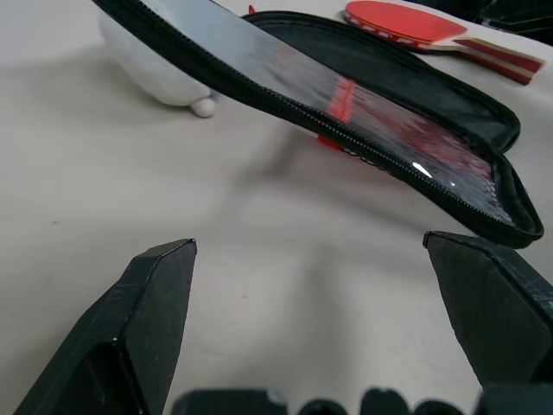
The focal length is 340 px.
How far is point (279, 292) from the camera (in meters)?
0.133

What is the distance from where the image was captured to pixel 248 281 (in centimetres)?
13.3

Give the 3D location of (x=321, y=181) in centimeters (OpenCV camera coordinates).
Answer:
(2.4, -1.5, 18.5)

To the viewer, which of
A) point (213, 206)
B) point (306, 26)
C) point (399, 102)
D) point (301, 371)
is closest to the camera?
point (301, 371)

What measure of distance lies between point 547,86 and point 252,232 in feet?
1.385

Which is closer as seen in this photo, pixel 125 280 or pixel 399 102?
pixel 125 280

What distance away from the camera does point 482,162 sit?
206 mm

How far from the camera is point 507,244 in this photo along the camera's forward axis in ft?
0.443

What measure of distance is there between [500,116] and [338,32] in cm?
18.1

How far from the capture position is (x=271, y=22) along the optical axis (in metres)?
0.330

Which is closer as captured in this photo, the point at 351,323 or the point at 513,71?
the point at 351,323

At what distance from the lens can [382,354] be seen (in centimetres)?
12.6

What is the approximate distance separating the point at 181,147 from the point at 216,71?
0.281 ft

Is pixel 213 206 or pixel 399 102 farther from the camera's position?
pixel 399 102

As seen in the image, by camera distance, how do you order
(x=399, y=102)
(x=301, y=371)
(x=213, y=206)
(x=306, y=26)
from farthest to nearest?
1. (x=306, y=26)
2. (x=399, y=102)
3. (x=213, y=206)
4. (x=301, y=371)

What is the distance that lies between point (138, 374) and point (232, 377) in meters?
0.052

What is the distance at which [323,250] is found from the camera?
0.503 feet

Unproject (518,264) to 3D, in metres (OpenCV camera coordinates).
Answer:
(0.051, 0.012, 0.071)

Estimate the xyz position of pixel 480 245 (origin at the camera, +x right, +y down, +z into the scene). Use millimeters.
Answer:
(48, 8, 79)

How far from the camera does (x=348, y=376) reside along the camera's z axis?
0.385ft

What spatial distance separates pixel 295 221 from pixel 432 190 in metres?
0.062

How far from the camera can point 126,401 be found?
2.42 inches

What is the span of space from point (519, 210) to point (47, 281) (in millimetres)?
206
